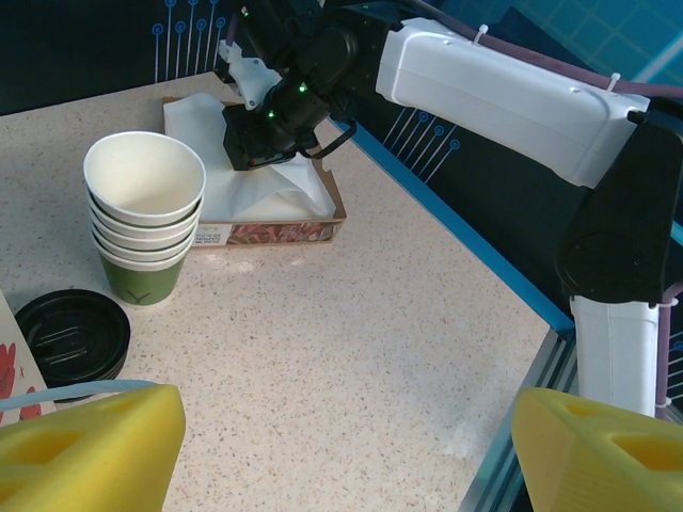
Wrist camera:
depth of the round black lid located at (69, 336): 36cm
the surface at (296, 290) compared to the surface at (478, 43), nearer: The surface at (478, 43)
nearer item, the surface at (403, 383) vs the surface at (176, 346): The surface at (176, 346)
